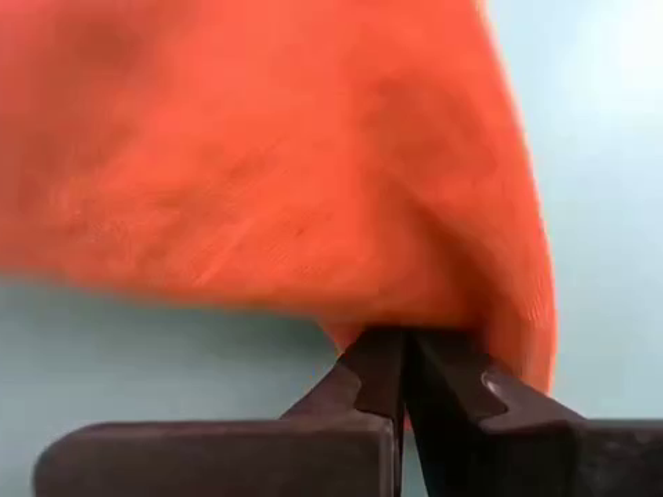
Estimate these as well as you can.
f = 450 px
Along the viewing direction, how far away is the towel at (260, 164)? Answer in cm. approximately 10.8cm
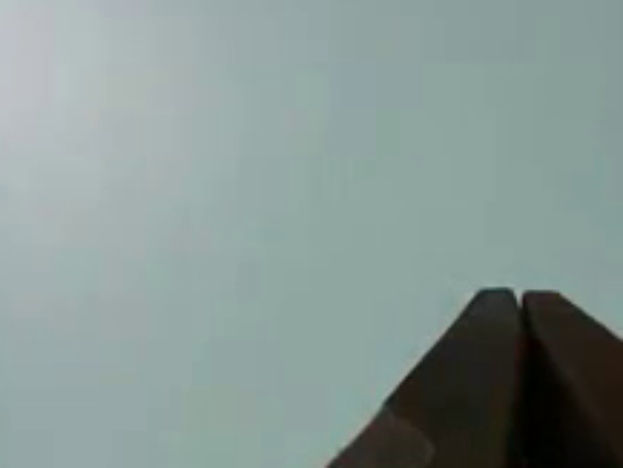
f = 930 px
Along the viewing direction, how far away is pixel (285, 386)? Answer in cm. approximately 25.7cm
